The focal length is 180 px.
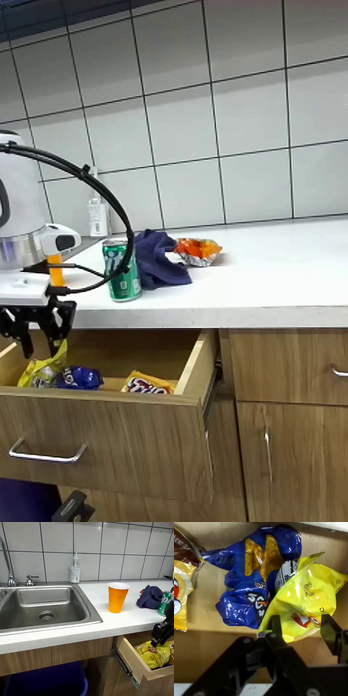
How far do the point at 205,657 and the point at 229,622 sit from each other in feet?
0.411

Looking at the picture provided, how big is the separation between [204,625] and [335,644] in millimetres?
192

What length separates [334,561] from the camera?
229mm

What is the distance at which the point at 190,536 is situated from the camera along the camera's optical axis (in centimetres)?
20.5

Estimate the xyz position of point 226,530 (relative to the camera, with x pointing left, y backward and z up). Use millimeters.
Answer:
(39, -205, 90)

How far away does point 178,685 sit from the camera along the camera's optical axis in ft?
0.518

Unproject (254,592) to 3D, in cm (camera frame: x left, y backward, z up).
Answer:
(0.6, -18.2, 1.7)

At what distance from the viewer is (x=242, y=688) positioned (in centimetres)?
11.1

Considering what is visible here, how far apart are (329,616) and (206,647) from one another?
0.657ft

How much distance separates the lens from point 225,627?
0.878ft

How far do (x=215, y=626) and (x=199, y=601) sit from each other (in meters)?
0.045

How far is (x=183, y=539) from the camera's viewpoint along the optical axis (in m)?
0.194

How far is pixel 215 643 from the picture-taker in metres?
0.279

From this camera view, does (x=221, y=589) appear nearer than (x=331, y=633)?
No

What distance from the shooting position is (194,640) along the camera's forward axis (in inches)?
10.78

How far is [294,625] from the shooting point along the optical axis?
17.9 cm

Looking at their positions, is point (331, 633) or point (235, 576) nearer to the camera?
point (331, 633)

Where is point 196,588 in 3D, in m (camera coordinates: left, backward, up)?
(0.084, -0.235, 0.026)

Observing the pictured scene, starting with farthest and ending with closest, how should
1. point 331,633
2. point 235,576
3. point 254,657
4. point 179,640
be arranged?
1. point 179,640
2. point 235,576
3. point 331,633
4. point 254,657

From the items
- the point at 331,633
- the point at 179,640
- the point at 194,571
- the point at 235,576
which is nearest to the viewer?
the point at 331,633

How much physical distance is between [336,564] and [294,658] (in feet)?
0.596

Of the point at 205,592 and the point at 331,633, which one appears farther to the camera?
the point at 205,592
